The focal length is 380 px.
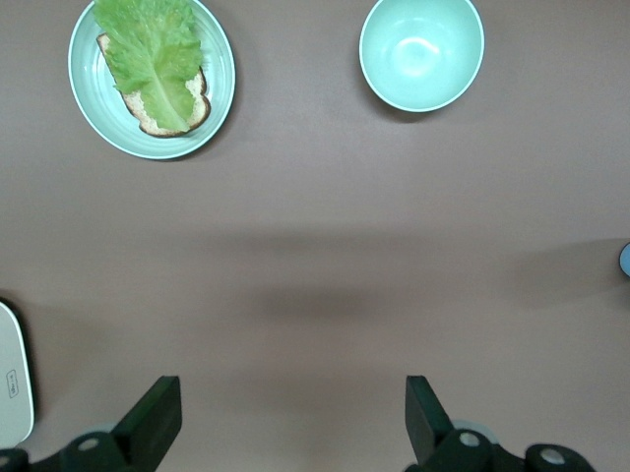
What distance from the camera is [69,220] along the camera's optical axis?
1.678ft

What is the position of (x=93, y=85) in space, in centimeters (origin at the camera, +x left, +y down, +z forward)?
(27.6, -19.1, 46.3)

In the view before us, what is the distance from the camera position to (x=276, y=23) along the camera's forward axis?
457 mm

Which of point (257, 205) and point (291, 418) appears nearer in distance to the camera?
point (257, 205)

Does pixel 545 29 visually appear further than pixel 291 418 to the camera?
No

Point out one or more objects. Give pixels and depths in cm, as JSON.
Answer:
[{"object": "green plate", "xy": [220, 60], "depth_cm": 46.1}, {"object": "pale green bowl", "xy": [420, 51], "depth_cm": 44.9}]

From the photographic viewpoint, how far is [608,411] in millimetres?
555

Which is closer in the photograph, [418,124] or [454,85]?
[454,85]

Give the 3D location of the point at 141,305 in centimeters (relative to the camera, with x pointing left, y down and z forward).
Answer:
(24.9, 9.2, 53.5)

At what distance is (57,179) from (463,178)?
1.745ft

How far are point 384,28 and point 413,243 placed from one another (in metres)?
0.264

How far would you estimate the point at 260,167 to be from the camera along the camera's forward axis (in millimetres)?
493

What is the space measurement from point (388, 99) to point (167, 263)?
355 mm

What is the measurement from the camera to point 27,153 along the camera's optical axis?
49.4 cm

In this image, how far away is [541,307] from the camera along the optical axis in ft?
1.719

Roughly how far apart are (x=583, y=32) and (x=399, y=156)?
0.258 m

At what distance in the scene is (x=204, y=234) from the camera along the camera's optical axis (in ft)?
1.679

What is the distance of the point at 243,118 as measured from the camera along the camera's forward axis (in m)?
0.480
